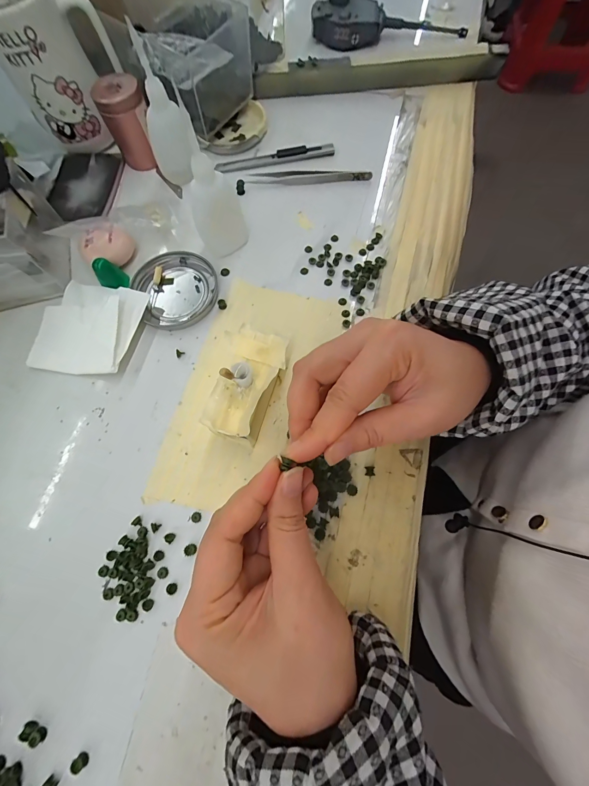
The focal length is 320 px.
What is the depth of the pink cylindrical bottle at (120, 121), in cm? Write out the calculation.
Opposite edges: (108, 74), (147, 171)
Physical span across the line of sight ~ 10.5 cm
Apparent span = sqrt((147 - 108)**2 + (171 - 74)**2) = 105 px
Distance from the camera = focal length * physical span / apparent span = 320 * 10.5 / 105 = 32.0 cm
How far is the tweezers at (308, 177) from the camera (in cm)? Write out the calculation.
Opposite edges: (246, 177), (372, 177)
Physical span across the line of sight ~ 13.0 cm
Apparent span = 372 - 246 = 126 px
Distance from the camera = focal length * physical span / apparent span = 320 * 13.0 / 126 = 33.0 cm
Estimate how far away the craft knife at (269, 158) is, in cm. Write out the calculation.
Opposite edges: (215, 167), (334, 147)
Physical span across the line of sight ~ 12.9 cm
Apparent span = sqrt((334 - 215)**2 + (167 - 147)**2) = 121 px
Distance from the camera = focal length * physical span / apparent span = 320 * 12.9 / 121 = 34.1 cm
